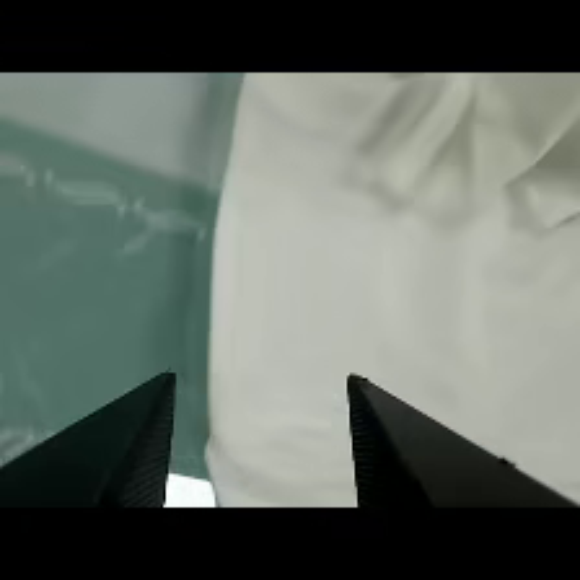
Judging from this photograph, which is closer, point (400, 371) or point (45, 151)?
point (45, 151)

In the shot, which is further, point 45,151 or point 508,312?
point 508,312

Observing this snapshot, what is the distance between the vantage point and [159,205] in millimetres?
265

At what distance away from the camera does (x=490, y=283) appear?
0.346 metres

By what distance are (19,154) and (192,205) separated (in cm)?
7.2

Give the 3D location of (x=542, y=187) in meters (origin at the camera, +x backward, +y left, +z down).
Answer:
(-0.342, -0.150, -0.062)

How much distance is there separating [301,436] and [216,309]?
0.087 meters

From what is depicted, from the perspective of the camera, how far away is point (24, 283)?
255 mm

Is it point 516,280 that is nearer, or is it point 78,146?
point 78,146

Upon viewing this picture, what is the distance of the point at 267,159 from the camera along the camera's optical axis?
27.8 centimetres

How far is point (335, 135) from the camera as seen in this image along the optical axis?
28.7 centimetres

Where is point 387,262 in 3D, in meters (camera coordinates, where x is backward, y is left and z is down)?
(-0.316, -0.059, -0.019)

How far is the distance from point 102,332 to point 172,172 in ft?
0.249

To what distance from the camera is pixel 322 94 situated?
0.280m

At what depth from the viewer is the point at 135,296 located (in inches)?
10.73

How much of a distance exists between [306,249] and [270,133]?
0.187 ft

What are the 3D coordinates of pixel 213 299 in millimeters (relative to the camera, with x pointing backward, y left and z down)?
(-286, 26, -1)

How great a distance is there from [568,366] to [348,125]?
0.720ft

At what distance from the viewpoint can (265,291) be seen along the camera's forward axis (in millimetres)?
295

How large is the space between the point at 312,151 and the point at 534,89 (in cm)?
13.1

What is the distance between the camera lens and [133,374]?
0.282m
